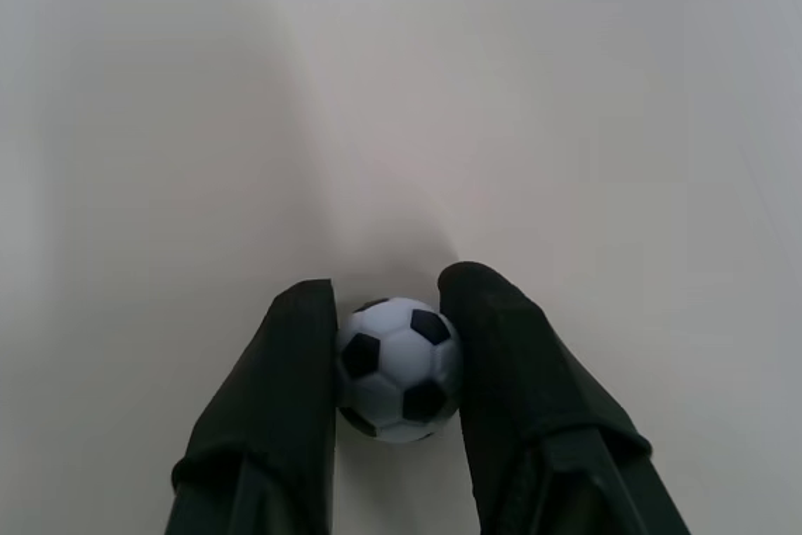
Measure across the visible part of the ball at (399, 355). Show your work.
Actual size ≈ 2.1 cm
Edges: (399, 298), (399, 443)
Size in pixels = 443 − 298 = 145 px
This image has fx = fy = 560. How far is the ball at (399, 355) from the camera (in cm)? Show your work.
Depth = focal length × actual size ÷ size in pixels = 560 × 2.1 ÷ 145 = 8.1 cm
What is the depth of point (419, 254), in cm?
11.3
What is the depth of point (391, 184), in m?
0.119
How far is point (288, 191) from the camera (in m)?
0.118
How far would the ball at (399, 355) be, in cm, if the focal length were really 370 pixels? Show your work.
Depth = focal length × actual size ÷ size in pixels = 370 × 2.1 ÷ 145 = 5.4 cm
